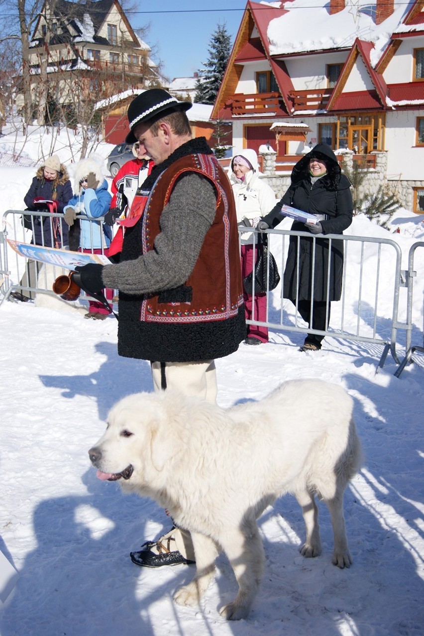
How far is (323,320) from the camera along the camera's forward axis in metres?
6.59

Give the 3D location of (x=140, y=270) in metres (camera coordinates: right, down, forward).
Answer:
(-0.30, -0.20, 2.56)

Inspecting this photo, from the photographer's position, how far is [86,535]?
10.6 feet

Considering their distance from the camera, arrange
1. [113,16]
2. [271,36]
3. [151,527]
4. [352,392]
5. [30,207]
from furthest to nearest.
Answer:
[113,16] → [271,36] → [30,207] → [352,392] → [151,527]

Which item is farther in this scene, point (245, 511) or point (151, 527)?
point (151, 527)

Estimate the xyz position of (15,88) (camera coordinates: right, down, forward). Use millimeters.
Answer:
(-7052, -8267, 21719)

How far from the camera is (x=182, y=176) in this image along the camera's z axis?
2.55 metres

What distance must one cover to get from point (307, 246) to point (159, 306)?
161 inches

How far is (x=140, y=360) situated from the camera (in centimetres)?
625

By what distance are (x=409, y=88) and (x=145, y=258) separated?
91.6ft

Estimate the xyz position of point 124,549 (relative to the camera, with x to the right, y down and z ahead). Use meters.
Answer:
(-0.45, 1.20, 3.13)

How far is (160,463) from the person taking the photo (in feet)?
8.02

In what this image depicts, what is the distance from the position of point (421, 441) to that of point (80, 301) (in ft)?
18.2

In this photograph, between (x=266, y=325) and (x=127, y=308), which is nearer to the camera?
(x=127, y=308)

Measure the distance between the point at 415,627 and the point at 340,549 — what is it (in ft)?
1.77

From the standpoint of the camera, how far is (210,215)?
2568 mm

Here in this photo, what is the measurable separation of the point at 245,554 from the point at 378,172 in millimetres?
26525

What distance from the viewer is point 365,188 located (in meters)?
25.5

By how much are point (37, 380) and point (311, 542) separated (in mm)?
3368

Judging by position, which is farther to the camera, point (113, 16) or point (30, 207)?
point (113, 16)

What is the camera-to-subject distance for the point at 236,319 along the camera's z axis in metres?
2.86

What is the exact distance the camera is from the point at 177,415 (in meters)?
2.52

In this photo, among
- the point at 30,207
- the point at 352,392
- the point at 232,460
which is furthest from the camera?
the point at 30,207
